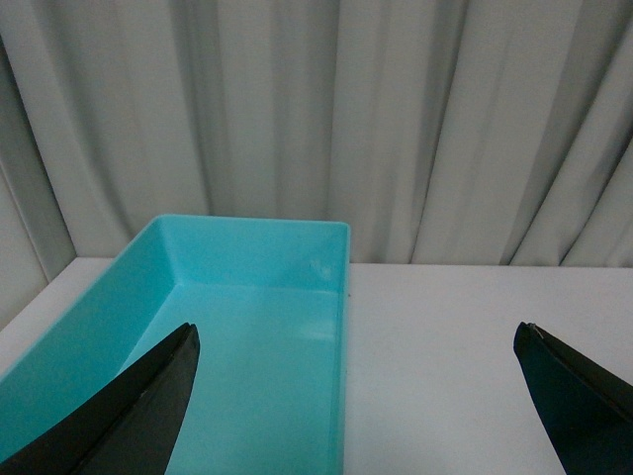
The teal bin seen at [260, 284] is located 16.9 in from the end effector's fingertips.
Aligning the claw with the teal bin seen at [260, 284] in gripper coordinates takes 3.2 in left and 9.4 in down.
